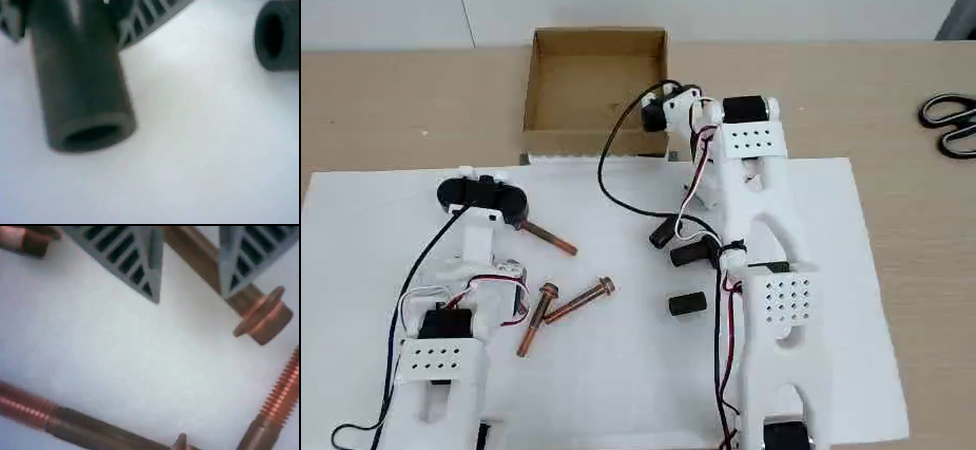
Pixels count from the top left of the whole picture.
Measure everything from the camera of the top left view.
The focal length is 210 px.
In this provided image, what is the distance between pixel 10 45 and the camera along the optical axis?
0.181m

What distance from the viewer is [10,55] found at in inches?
7.08
